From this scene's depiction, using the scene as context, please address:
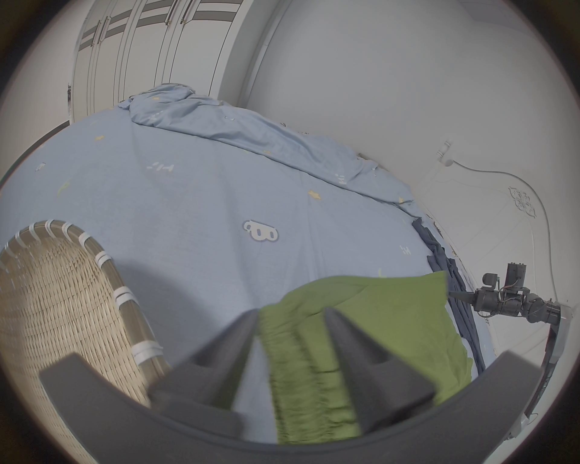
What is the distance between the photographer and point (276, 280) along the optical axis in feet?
0.581

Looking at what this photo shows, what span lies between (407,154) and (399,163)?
123 mm

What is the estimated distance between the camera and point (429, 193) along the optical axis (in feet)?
2.948

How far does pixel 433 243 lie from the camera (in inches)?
19.15

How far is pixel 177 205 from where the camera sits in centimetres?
18.6

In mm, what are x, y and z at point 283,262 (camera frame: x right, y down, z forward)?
(-8, 39, 199)

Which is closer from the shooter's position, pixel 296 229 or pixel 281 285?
pixel 281 285

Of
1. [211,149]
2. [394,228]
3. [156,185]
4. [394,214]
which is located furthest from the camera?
[394,214]

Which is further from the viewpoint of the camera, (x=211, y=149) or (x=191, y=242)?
(x=211, y=149)

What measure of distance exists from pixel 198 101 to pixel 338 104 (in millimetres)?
1127

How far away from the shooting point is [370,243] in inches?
12.64

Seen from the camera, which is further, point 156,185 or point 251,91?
point 251,91

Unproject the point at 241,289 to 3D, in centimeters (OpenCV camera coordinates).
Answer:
(-5.1, 6.0, 15.3)

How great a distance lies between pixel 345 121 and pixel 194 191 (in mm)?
1442

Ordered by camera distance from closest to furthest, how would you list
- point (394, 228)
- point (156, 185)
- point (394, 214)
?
point (156, 185) → point (394, 228) → point (394, 214)

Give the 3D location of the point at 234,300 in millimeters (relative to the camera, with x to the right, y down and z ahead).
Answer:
(-56, 69, 143)

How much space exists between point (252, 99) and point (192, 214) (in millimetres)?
1351

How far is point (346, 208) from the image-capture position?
38.1 centimetres

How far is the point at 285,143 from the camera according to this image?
434 millimetres

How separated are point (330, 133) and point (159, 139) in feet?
4.404

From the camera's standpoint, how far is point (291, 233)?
24.0 centimetres

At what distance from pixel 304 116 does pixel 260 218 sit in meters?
1.321

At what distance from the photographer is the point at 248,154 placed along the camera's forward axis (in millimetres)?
369
